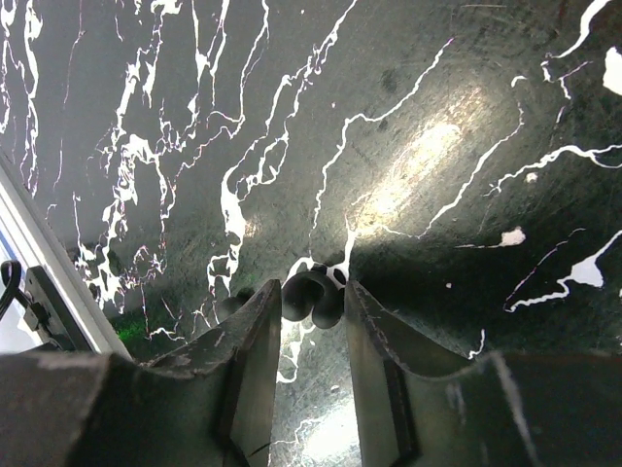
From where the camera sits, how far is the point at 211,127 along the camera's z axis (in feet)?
0.589

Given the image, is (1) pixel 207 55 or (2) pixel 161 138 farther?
(2) pixel 161 138

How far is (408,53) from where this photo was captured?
0.392 ft

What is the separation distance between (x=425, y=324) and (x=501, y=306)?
2.7cm

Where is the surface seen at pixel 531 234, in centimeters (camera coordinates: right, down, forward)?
(6.3, -0.1, 11.1)

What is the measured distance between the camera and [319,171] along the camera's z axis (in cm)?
14.9

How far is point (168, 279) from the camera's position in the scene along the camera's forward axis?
230 mm

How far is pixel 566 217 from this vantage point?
0.104 metres

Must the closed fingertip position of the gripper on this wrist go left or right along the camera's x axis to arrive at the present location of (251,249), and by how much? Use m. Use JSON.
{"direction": "left", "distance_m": 0.028}

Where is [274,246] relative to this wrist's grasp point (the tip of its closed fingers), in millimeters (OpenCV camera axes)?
(-16, -15, 23)

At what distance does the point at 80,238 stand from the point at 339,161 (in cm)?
24.5

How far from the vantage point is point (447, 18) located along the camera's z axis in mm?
111

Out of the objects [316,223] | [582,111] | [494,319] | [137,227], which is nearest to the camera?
[582,111]

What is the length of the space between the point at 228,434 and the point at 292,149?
0.114 metres

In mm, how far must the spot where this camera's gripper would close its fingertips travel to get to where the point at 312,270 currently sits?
12

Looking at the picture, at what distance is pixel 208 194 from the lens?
0.191 metres

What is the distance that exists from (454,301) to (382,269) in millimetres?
28

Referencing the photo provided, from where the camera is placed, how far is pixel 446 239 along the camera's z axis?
0.125 m

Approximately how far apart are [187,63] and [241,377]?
0.522 ft

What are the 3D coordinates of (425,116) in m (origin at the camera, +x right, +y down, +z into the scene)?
(0.035, -0.039, 0.121)

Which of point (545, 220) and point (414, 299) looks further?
point (414, 299)

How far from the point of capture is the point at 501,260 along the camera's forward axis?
0.383 feet

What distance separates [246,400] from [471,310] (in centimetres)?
8.2

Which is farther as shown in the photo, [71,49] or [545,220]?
[71,49]

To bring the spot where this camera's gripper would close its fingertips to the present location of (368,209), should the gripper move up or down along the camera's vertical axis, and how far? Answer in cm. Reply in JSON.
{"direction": "up", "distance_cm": 3.0}

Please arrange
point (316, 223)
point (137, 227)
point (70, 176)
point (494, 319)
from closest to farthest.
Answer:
point (494, 319) → point (316, 223) → point (137, 227) → point (70, 176)

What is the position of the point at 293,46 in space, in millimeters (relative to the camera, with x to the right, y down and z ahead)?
(-8, -72, 144)
